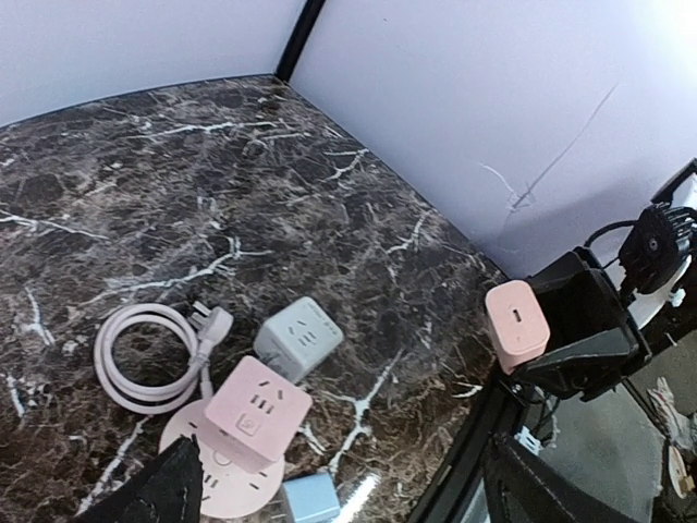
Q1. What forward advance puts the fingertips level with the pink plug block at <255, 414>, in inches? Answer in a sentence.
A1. The pink plug block at <255, 414> lies ahead of the gripper tips, along the gripper axis, by 4.3 inches.

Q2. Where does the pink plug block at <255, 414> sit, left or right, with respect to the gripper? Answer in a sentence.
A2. Relative to the end effector, the pink plug block at <255, 414> falls on the left.

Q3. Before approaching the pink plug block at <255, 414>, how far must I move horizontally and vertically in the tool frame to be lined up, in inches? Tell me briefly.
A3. It's 2.3 inches left and 3.9 inches down.

